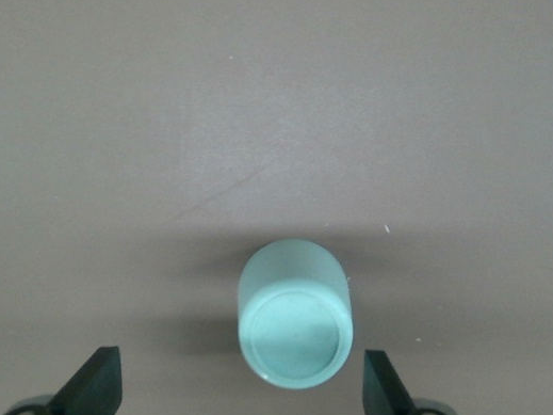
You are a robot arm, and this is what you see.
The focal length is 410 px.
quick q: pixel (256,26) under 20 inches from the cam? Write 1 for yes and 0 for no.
1
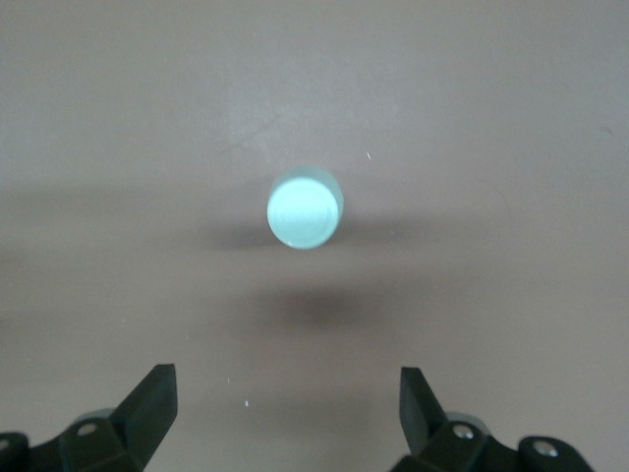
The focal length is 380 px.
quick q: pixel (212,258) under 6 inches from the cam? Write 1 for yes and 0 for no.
0
